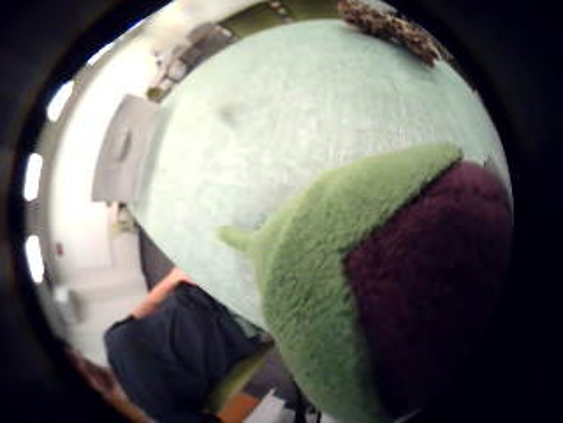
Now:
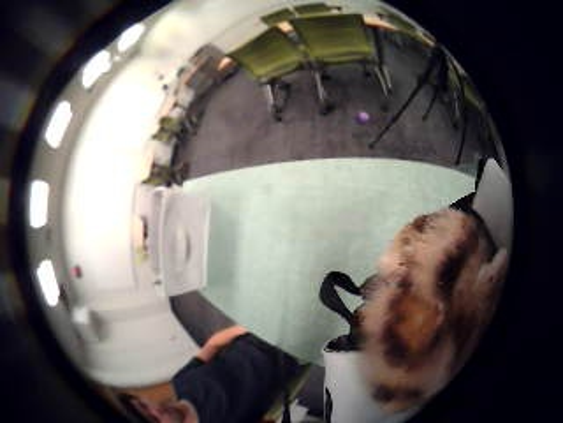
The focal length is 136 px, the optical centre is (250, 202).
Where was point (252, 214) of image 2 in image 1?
[187, 87]
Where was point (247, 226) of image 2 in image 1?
[180, 100]
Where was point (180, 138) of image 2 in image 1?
hidden
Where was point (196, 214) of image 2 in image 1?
[143, 114]
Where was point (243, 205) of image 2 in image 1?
[183, 87]
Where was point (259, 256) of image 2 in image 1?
[181, 117]
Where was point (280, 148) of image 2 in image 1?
hidden
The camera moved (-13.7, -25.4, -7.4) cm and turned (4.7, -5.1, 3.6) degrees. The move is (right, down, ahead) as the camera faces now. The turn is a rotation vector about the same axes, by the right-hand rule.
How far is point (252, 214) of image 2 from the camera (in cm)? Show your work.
Match in image 1: (187, 87)
Lens distortion: too large to triangulate
Depth ≈ 33.1 cm
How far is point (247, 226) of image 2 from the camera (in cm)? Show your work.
Match in image 1: (180, 100)
Lens distortion: too large to triangulate
Depth ≈ 33.6 cm
